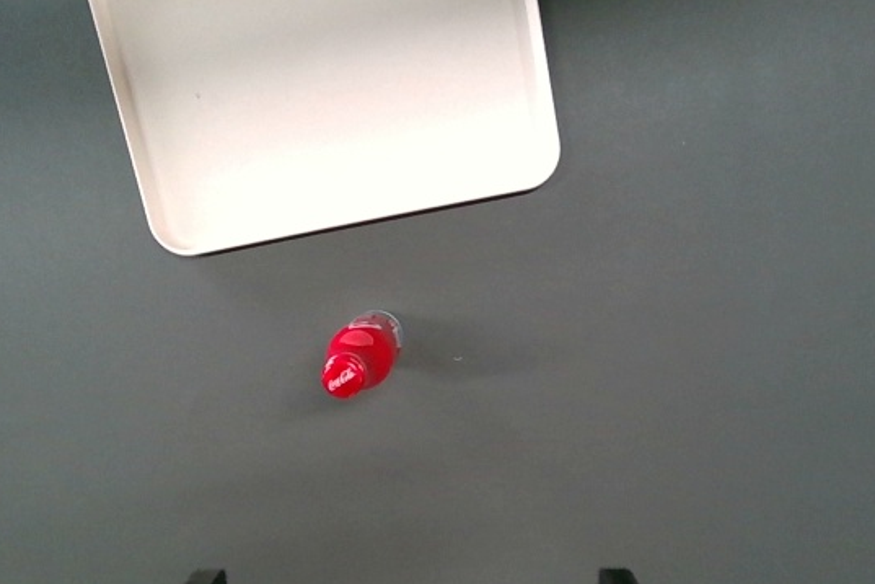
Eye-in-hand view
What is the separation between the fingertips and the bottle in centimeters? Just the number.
31.6
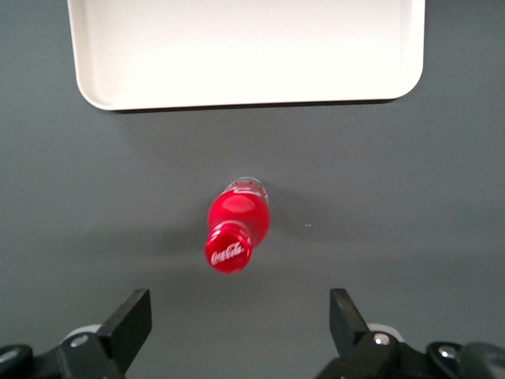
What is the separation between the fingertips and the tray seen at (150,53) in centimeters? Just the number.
29.6
